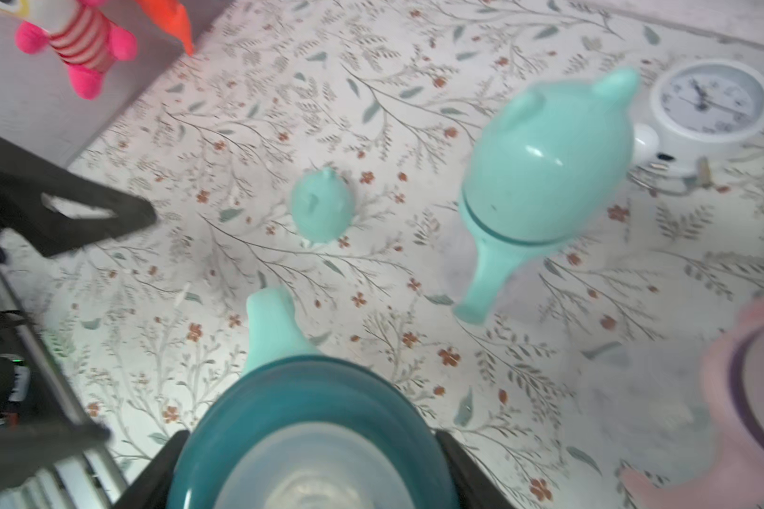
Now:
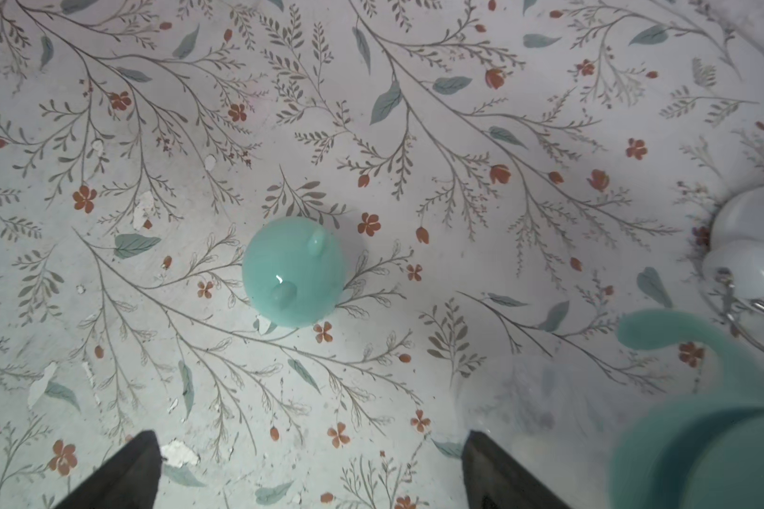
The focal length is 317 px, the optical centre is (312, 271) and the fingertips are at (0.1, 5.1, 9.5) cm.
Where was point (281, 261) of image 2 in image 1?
[307, 185]
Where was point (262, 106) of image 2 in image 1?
[297, 130]
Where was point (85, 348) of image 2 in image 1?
[205, 272]
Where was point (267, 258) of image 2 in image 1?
[300, 189]
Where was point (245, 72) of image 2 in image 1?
[286, 116]
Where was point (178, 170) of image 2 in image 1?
[252, 172]
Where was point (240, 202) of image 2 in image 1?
[287, 181]
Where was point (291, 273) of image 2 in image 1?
[314, 191]
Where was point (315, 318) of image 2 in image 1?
[337, 233]
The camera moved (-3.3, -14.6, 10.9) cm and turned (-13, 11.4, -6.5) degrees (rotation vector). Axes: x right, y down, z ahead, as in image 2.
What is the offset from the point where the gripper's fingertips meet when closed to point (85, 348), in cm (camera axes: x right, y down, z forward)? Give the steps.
In image 1: (205, 272)
Lens distortion: small
Without the rotation = (205, 272) rotated by (13, -11.4, 6.5) degrees = (129, 177)
Disparity in y = 177 - 348 = -171 px
Pixels from centre = 177 - 271 = -94 px
Depth = (focal length · move down - pixels from centre · move ahead) / disparity = (317 · (-14.6) - (-94) · 10.9) / (-171) = (-4628.2 - (-1024.6)) / (-171) = -3603.6 / (-171) = 21.1 cm
Right of the camera ≈ -15.1 cm
Down from the camera ≈ 4.8 cm
From the fingertips = (right, down, depth) - fingertips = (-15.1, 4.8, 21.1) - (0.1, 5.1, 9.5) = (-15.2, -0.3, 11.6) cm
If I closed now, would that point be between the fingertips? no
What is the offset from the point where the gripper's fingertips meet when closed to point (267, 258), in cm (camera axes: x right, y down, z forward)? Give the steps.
In image 1: (300, 189)
Lens distortion: small
Without the rotation = (300, 189) rotated by (13, -11.4, 6.5) degrees = (246, 98)
Disparity in y = 98 - 258 = -160 px
Pixels from centre = 98 - 271 = -173 px
Depth = (focal length · move down - pixels from centre · move ahead) / disparity = (317 · (-14.6) - (-173) · 10.9) / (-160) = (-4628.2 - (-1885.7)) / (-160) = -2742.5 / (-160) = 17.1 cm
Right of the camera = (x - centre x) · depth / focal length = (267 - 312) · 17.1 / 317 = -2.4 cm
Down from the camera = (y - centre y) · depth / focal length = (258 - 271) · 17.1 / 317 = -0.7 cm
From the fingertips = (right, down, depth) - fingertips = (-2.4, -0.7, 17.1) - (0.1, 5.1, 9.5) = (-2.5, -5.8, 7.6) cm
If I closed now, would that point be between the fingertips? no
